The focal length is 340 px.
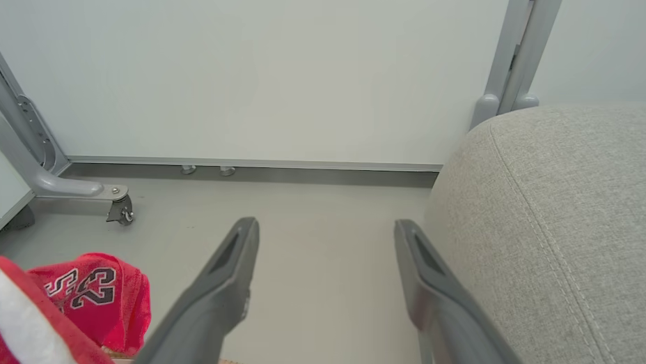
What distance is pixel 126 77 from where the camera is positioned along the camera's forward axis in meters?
0.741

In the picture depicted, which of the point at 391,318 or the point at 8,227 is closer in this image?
the point at 391,318

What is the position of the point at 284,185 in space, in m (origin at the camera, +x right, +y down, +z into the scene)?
(-0.101, 0.010, 0.893)

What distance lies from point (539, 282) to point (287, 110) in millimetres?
606

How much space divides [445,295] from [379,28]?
64.3 cm

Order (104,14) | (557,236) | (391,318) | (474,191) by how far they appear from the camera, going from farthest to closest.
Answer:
(104,14), (391,318), (474,191), (557,236)

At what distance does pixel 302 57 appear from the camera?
0.683m

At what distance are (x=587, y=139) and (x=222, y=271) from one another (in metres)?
0.359

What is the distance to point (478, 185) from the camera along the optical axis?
1.147 ft

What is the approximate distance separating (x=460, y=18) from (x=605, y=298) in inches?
21.52

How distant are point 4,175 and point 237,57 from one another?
1.840ft

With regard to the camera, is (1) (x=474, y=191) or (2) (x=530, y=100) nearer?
(1) (x=474, y=191)

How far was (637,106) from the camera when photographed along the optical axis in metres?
0.362

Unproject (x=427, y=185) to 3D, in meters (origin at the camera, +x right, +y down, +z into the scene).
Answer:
(0.263, 0.008, 0.867)

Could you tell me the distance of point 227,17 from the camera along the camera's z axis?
2.143 feet

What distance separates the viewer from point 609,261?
21.7 cm

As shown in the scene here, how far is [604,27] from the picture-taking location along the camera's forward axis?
0.599m

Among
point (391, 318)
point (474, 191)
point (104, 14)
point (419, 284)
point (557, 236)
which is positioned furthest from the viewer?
point (104, 14)

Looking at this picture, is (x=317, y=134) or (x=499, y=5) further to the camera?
(x=317, y=134)

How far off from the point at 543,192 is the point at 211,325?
301mm

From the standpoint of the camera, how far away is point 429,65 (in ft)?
2.192

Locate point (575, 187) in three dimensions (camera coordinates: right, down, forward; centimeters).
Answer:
(20.3, 0.4, 27.4)

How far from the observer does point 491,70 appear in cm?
66.1
